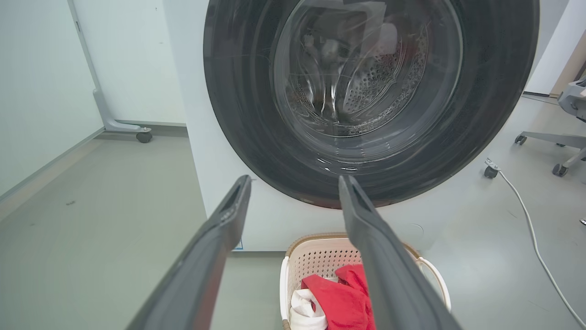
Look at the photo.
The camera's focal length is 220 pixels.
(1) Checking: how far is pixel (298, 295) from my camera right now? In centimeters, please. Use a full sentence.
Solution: From where the picture was taken, pixel (298, 295) is about 47.8 cm away.
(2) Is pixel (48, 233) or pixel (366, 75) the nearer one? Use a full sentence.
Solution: Between pixel (48, 233) and pixel (366, 75), the one closer to the camera is pixel (366, 75).
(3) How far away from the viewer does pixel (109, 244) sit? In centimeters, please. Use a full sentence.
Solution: The camera depth at pixel (109, 244) is 59.5 cm.
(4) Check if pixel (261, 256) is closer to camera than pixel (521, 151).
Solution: Yes.
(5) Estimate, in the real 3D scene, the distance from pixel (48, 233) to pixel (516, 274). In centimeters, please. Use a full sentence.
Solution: The distance separating pixel (48, 233) and pixel (516, 274) is roughly 136.6 cm.
